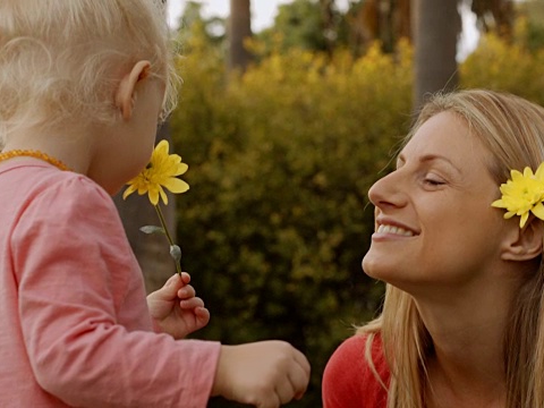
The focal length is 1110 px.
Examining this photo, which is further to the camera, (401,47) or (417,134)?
(401,47)

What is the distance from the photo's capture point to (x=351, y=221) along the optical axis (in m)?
6.10

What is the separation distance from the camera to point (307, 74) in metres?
8.05

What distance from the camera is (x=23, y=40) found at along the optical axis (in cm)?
202

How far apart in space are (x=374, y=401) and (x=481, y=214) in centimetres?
69

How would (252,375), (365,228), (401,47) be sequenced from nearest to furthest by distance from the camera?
(252,375), (365,228), (401,47)

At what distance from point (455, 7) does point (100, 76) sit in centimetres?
435

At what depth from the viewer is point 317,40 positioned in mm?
22499

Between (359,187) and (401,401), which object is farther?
(359,187)

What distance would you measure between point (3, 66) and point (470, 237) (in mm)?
1207

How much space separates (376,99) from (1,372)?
17.2 ft

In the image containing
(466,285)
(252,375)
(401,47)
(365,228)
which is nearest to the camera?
(252,375)

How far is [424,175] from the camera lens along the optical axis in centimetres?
273

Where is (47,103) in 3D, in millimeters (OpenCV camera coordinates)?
(-404, -180, 2004)

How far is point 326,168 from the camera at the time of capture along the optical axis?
6236mm

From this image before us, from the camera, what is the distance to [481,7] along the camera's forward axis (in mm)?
19627

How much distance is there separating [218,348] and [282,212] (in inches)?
171

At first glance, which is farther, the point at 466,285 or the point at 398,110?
the point at 398,110

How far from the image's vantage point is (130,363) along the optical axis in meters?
1.79

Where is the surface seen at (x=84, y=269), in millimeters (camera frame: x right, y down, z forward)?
(-311, 108, 1850)

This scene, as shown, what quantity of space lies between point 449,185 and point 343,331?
3.33 metres

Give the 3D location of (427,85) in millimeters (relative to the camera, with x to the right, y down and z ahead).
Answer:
(833, -633, 5914)

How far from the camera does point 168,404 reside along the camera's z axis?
5.93 ft
